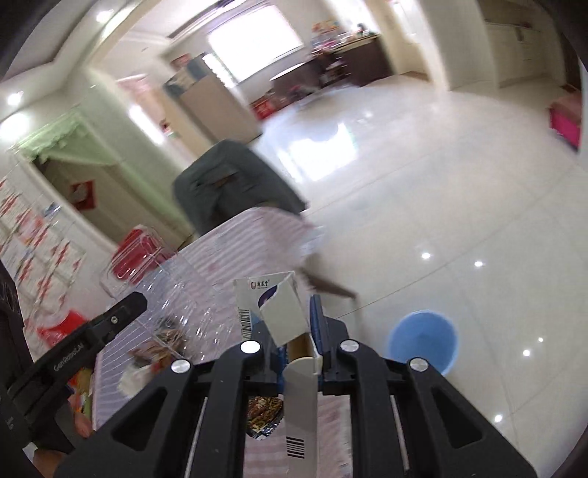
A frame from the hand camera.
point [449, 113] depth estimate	1.4 meters.
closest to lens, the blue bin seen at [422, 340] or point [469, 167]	The blue bin seen at [422, 340].
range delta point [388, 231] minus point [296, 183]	-0.8 meters.
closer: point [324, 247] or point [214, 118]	Point [324, 247].
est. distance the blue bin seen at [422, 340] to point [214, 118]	3.8 meters.
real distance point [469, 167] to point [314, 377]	1.6 meters.
